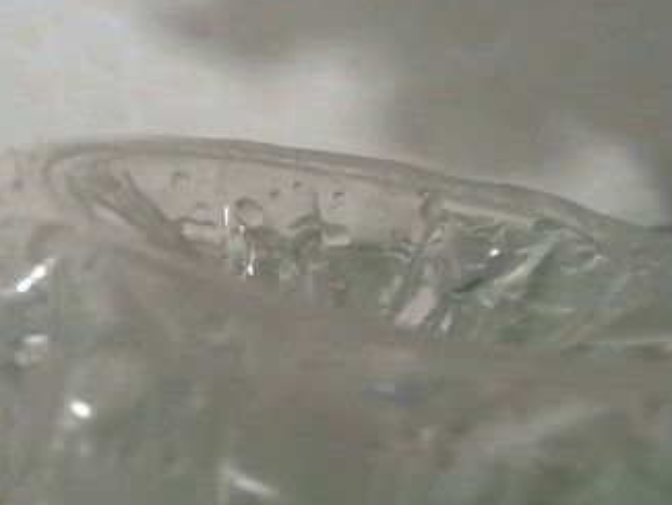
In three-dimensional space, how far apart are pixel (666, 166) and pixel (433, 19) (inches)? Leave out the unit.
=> 6.9
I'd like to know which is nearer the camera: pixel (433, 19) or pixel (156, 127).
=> pixel (433, 19)
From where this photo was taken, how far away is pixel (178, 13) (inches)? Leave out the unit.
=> 16.9
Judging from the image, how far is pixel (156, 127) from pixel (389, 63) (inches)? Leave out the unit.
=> 6.4
